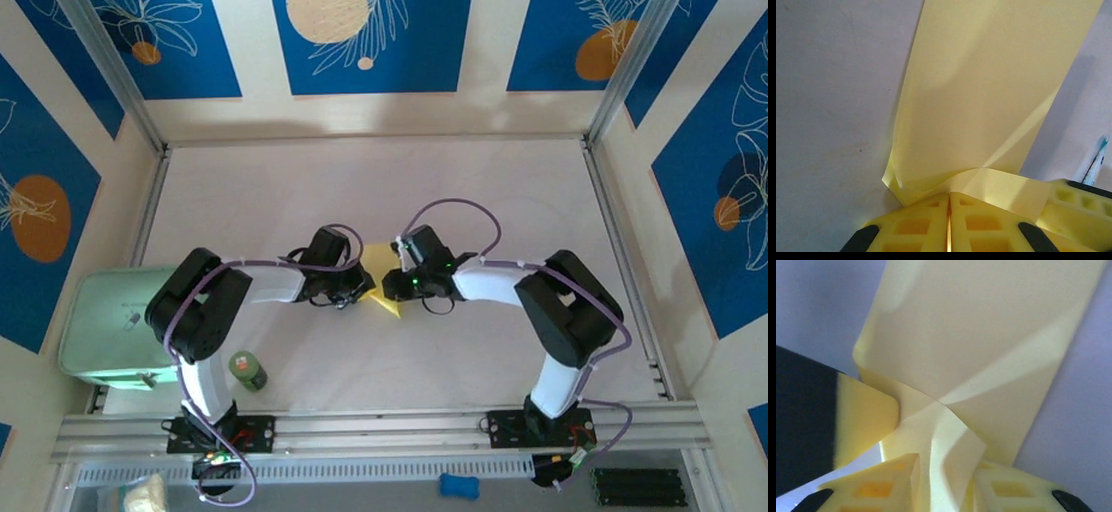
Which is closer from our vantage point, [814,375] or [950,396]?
[814,375]

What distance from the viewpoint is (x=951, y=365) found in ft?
0.35

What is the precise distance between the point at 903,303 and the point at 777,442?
0.08m

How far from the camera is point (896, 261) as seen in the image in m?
0.12

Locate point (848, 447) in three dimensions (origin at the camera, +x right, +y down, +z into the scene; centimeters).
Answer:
(-3.5, 2.3, 8.6)

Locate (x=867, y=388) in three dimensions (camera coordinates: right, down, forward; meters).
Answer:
(-0.031, 0.001, 0.093)

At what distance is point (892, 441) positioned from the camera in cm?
12.1

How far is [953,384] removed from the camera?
0.11m

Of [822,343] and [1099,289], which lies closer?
[1099,289]

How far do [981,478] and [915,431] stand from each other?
0.166 ft

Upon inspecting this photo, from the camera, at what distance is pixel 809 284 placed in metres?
0.15

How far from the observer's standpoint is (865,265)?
13.0cm

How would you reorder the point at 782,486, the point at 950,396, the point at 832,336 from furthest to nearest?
the point at 832,336
the point at 950,396
the point at 782,486

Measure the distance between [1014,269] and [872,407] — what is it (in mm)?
82

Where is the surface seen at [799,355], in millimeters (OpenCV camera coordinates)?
(-49, -10, 77)

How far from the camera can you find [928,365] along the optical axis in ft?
0.37

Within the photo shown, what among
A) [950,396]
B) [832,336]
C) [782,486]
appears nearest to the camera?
[782,486]

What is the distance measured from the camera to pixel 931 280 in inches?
4.40

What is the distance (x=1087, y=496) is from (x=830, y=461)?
3.68 inches

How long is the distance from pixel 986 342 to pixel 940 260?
4.6 cm

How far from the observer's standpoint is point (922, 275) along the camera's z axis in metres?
0.11

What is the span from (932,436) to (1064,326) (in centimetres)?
7.3

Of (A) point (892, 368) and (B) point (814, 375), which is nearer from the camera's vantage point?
(B) point (814, 375)
